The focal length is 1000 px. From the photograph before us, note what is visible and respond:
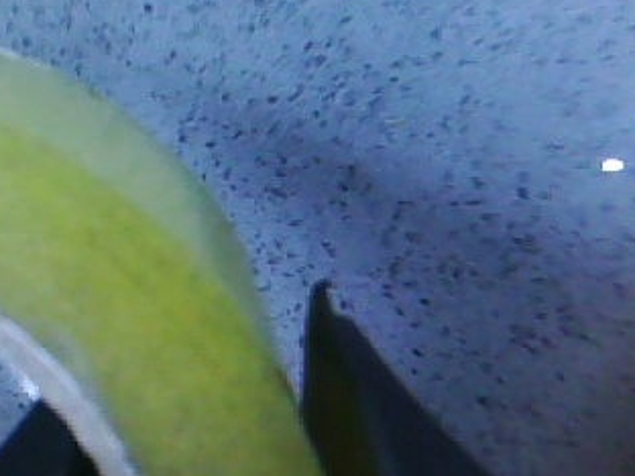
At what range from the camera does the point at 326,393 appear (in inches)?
4.14

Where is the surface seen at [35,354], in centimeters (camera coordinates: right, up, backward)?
(-2.3, -1.0, -8.0)

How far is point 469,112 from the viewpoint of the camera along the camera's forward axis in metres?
0.257

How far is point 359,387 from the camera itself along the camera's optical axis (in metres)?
0.098

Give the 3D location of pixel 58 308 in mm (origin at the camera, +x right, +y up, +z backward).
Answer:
(-21, -6, -80)

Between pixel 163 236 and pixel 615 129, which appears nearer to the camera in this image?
pixel 163 236

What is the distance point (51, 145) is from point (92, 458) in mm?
27

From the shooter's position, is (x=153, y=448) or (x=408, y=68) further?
(x=408, y=68)

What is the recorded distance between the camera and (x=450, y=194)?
0.837ft

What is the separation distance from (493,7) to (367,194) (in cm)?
5.8

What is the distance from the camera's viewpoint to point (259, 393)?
0.282 ft

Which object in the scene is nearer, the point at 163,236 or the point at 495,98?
the point at 163,236

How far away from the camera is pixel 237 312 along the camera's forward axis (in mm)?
85

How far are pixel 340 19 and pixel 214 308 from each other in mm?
182

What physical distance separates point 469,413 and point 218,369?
0.175m

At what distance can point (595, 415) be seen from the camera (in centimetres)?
25.2

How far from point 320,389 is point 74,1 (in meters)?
0.171

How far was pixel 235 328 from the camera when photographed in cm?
8.5

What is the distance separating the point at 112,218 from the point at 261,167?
0.171 meters

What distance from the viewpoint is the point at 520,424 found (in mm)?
252

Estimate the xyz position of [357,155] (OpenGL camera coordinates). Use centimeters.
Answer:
(1.0, 2.1, -25.4)
